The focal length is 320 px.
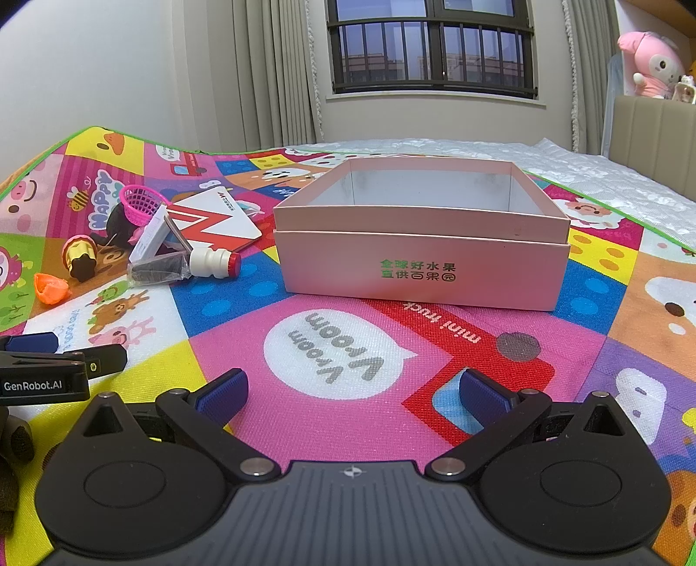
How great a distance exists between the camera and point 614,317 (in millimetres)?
177

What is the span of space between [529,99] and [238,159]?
1.94m

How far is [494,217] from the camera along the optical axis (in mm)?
177

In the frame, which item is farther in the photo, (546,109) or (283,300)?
(546,109)

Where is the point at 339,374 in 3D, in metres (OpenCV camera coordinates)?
(-0.007, 0.042, 0.167)

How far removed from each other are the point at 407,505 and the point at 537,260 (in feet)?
0.59

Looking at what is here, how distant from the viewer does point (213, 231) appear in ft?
0.99

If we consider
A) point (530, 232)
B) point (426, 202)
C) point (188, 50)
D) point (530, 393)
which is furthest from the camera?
point (188, 50)

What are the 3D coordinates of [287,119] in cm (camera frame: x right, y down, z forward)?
(-43.0, -112.9, 187.3)

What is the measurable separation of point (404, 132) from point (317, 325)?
6.738 feet

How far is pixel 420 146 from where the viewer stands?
0.96 meters

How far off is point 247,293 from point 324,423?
14.1 cm

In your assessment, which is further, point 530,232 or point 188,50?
point 188,50

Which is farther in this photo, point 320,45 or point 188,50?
point 320,45

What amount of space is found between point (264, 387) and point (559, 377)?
6.17 inches

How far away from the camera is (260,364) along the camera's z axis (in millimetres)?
176

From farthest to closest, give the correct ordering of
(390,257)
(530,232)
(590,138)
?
(590,138) → (390,257) → (530,232)

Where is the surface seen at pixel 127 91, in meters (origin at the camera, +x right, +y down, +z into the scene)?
(-0.918, -0.816, 0.881)

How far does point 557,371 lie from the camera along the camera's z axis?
148 millimetres

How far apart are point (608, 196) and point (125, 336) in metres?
0.73

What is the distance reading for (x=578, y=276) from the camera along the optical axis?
0.23m

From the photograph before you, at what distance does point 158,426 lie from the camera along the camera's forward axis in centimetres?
7.3

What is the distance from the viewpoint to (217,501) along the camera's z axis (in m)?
0.04
